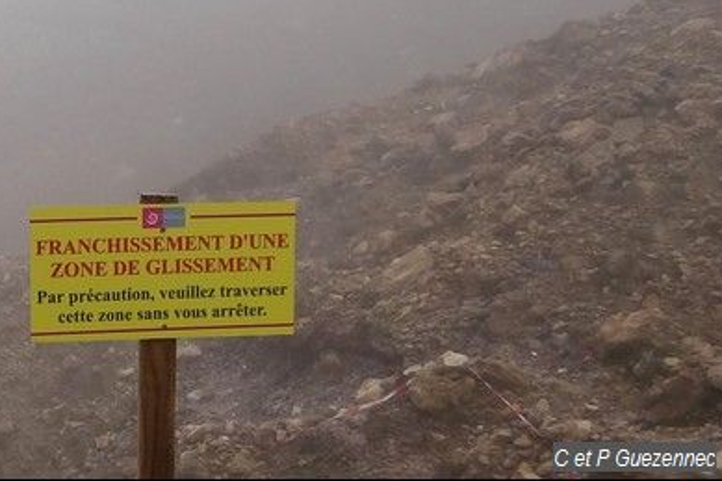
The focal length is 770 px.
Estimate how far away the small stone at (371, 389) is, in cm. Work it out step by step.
Edges: (354, 397), (385, 388)
Actual size ≈ 26.2 cm
Size in pixels = √((385 − 354)² + (397 − 388)²) = 32 px
Depth = focal length × actual size / size in pixels = 770 × 26.2 / 32 = 630.4 cm
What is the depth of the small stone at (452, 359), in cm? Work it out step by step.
Edges: (439, 358), (469, 361)
Actual size ≈ 24.6 cm
Size in pixels = √((469 − 439)² + (361 − 358)²) = 30 px
Depth = focal length × actual size / size in pixels = 770 × 24.6 / 30 = 631.4 cm
